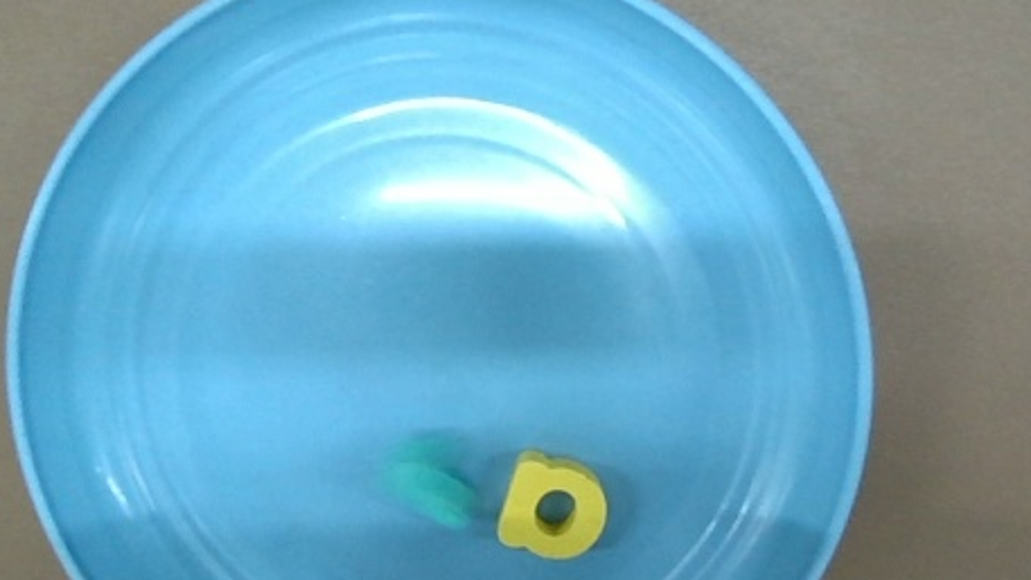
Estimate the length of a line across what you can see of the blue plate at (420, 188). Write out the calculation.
Real size ≈ 19.4 cm
Edges: (31, 492), (841, 226)
Apparent size = √((841 − 31)² + (492 − 226)²) = 853 px
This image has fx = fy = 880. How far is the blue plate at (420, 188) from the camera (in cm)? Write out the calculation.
Distance = focal length × real size / apparent size = 880 × 19.4 / 853 = 20.0 cm
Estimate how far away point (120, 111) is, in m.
0.195
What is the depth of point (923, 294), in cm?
21.6
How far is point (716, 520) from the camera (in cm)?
21.5
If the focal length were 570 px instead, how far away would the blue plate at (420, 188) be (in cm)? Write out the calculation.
Distance = focal length × real size / apparent size = 570 × 19.4 / 853 = 13.0 cm
